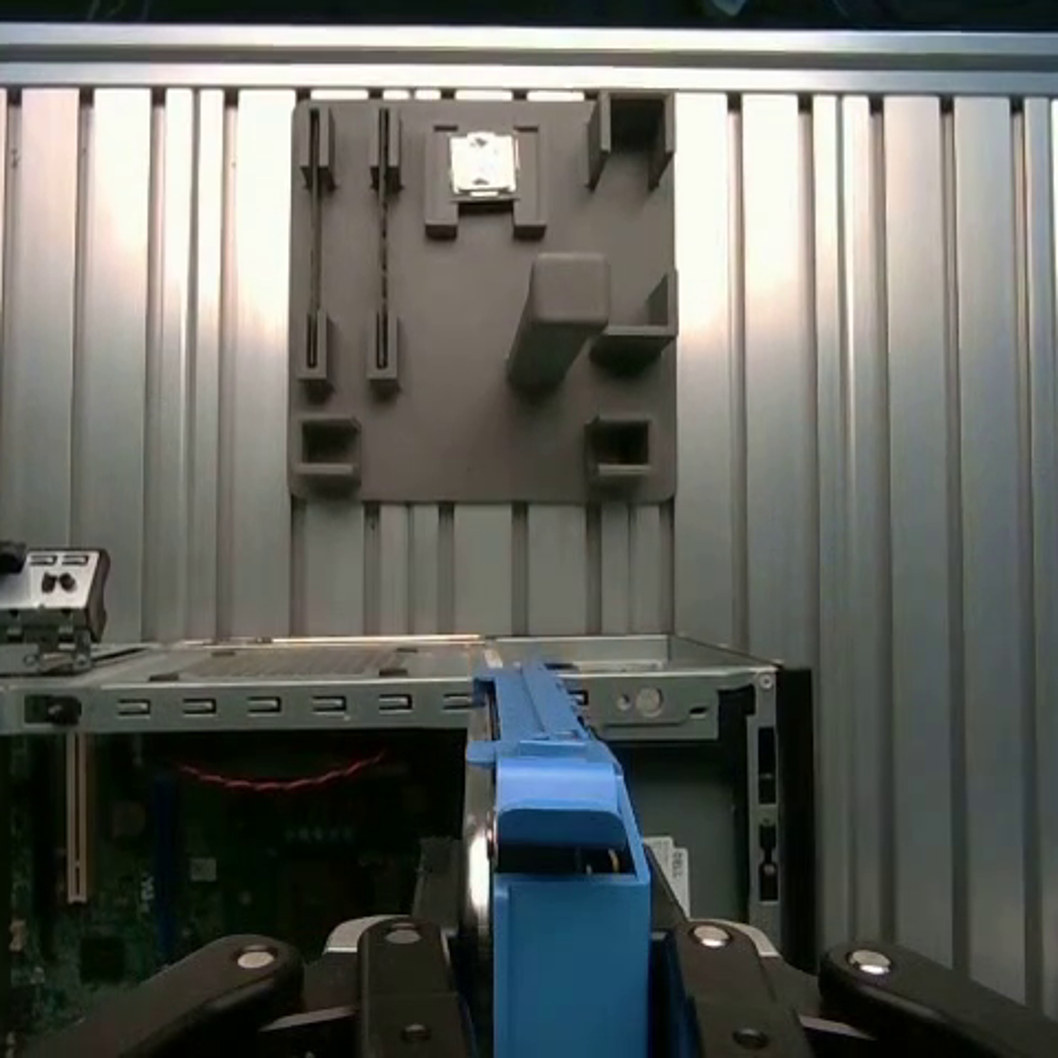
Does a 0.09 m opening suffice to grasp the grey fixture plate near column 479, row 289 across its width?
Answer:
no
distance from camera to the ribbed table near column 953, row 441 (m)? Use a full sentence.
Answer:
Measured from the camera, the ribbed table near column 953, row 441 is 0.477 m away.
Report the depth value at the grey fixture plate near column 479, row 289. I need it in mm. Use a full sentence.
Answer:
The z-distance from the camera to the grey fixture plate near column 479, row 289 is 468 mm.
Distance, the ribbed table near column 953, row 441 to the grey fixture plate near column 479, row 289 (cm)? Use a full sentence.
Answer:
The direct distance between the ribbed table near column 953, row 441 and the grey fixture plate near column 479, row 289 works out to 27.4 cm.
